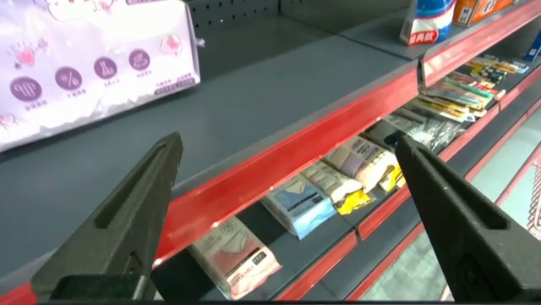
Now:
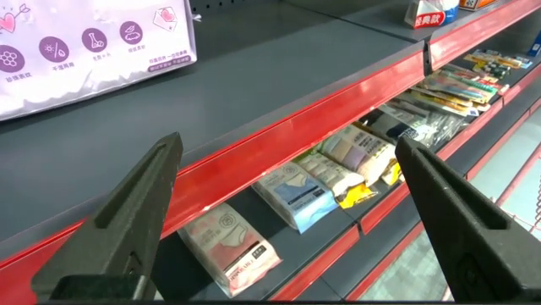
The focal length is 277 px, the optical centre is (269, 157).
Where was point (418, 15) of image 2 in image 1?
[413, 33]
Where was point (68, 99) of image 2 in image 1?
[80, 123]
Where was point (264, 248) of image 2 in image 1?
[264, 254]
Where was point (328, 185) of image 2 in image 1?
[326, 192]
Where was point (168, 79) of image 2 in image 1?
[173, 99]
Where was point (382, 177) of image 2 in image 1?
[380, 183]
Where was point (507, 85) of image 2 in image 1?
[503, 91]
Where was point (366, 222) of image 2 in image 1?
[364, 227]
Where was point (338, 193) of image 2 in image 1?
[336, 199]
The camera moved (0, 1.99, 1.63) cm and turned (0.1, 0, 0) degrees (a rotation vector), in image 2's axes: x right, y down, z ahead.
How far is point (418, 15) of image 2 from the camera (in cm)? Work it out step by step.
Match in image 1: (413, 33)
Lens distortion: small
Corrected for the turn = (413, 33) rotated by (-0.1, 0, 0) degrees = (413, 34)
Shift in y = 34 - 15 = 19 px
Pixels from centre = 34 - 157 = -123 px
Depth = (focal length * move down - pixels from centre * move ahead) / shift = (277 * 1.99 - (-123) * 1.63) / 19 = (551.23 - (-200.49)) / 19 = 751.72 / 19 = 39.6 cm
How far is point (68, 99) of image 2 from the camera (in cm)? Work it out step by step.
Match in image 1: (80, 123)
Lens distortion: small
Corrected for the turn = (80, 123) rotated by (-0.1, 0, 0) degrees = (80, 123)
Shift in y = 123 - 99 = 24 px
Pixels from centre = 123 - 157 = -34 px
Depth = (focal length * move down - pixels from centre * move ahead) / shift = (277 * 1.99 - (-34) * 1.63) / 24 = (551.23 - (-55.42)) / 24 = 606.65 / 24 = 25.3 cm
